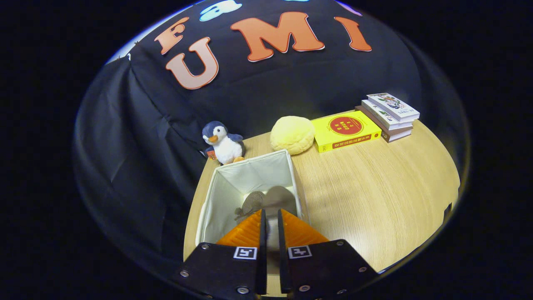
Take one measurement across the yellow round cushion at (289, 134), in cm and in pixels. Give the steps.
Real size ~ 15.4 cm
Opposite edges: (271, 131), (314, 139)
Size in pixels = sqrt((314 - 271)**2 + (139 - 131)**2) = 44 px
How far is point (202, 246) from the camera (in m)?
0.06
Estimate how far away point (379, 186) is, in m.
0.28
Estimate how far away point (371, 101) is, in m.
0.49
